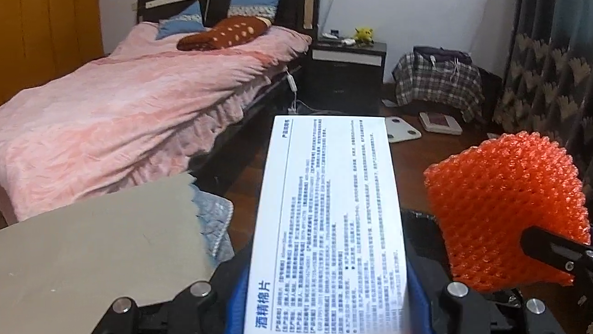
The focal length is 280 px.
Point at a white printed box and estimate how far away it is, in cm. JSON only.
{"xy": [328, 230], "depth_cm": 9.8}
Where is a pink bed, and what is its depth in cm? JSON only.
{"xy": [114, 125], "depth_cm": 61.2}
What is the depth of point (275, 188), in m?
0.108
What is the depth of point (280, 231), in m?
0.097
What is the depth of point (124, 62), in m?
1.309
